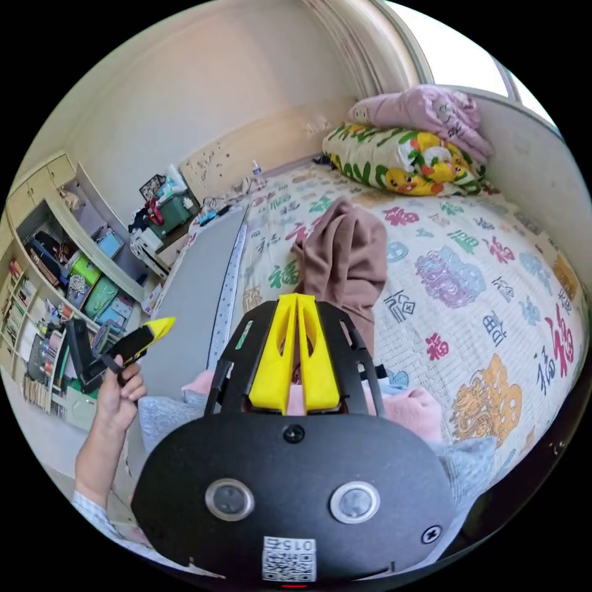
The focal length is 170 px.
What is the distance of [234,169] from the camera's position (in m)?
2.108

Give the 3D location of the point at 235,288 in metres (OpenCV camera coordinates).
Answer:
(-0.294, -0.065, 0.767)

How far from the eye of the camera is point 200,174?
6.777ft

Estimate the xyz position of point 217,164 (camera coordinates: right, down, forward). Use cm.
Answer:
(-124.7, -210.9, 201.1)

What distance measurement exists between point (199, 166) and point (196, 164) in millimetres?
67

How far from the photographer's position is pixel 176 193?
6.471 ft

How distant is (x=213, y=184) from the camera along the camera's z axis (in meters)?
2.193

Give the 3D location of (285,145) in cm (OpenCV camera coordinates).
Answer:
(-20.1, -229.7, 194.5)

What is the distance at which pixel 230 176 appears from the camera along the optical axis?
2.166 meters

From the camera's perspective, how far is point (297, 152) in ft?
6.664

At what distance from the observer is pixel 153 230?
218.5 centimetres

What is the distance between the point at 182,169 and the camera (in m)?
1.946

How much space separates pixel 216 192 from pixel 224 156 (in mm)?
599

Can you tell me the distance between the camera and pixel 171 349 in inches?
25.97
